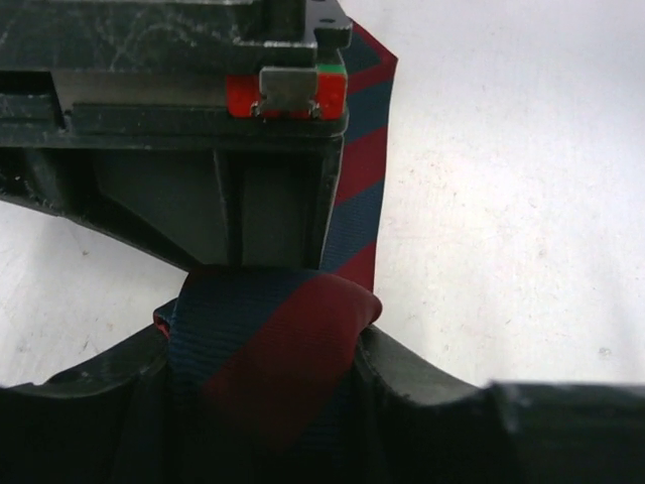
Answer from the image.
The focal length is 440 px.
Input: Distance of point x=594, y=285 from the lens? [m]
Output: The camera is 0.184m from point x=594, y=285.
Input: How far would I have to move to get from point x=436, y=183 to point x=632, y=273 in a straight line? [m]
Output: I'd say 0.089m.
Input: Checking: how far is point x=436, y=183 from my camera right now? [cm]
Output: Somewhere near 19.1cm.
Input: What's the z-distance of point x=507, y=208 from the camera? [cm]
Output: Roughly 19.2cm from the viewpoint.
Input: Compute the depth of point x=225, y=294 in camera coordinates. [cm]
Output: Looks like 9.6cm.
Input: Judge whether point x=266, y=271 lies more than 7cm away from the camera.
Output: Yes.
